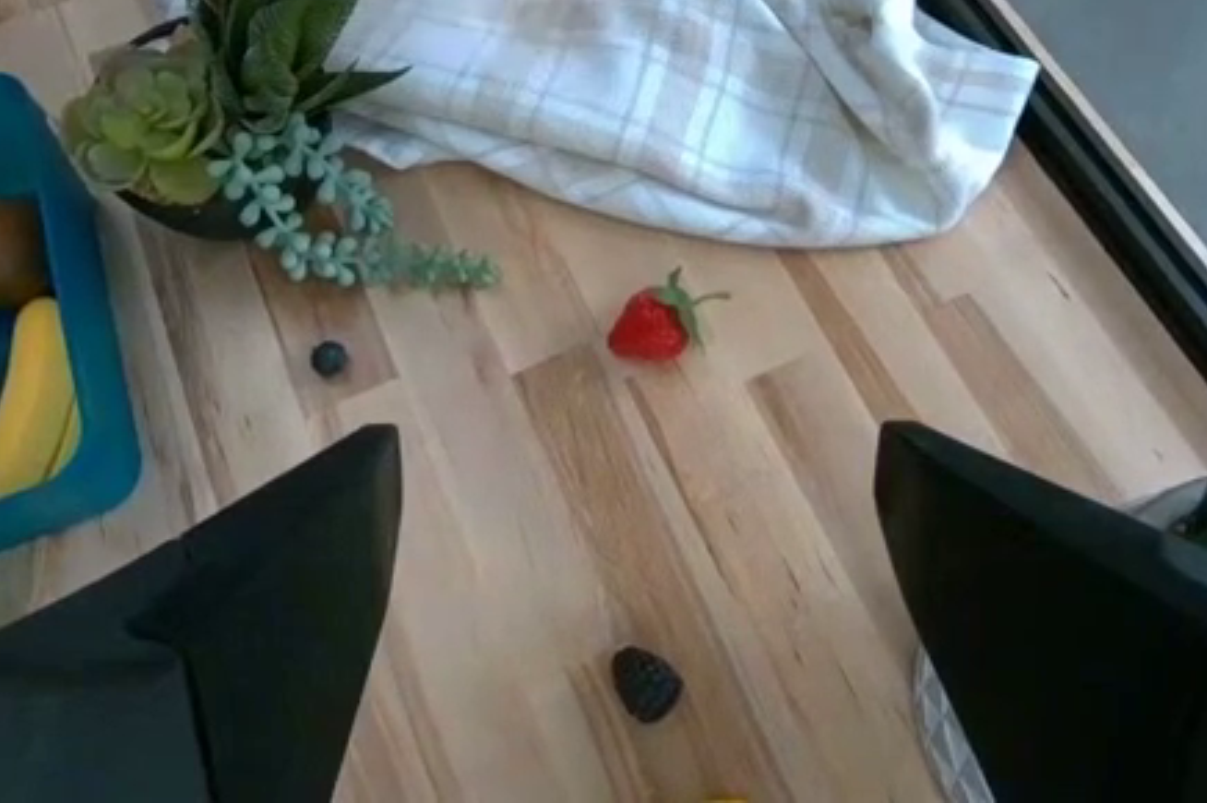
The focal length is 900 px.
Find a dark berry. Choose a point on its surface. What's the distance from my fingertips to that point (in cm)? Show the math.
Where the fingertips would meet: at (655, 463), depth ≈ 10.9 cm
Dark berry: at (643, 688), depth ≈ 32.9 cm
Ahead = object depth - fingertip depth = 32.9 - 10.9 = 22.0 cm
Right of the fingertips ≈ 1.7 cm
Down from the fingertips ≈ 12.0 cm
Total distance = sqrt(ahead^2 + right^2 + down^2) = sqrt(22.0^2 + 1.7^2 + 12.0^2) = 25.1 cm
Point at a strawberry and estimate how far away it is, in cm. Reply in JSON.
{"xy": [654, 322], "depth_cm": 37.4}
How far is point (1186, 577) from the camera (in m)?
0.066
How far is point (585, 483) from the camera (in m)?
0.372
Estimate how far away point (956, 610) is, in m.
0.088
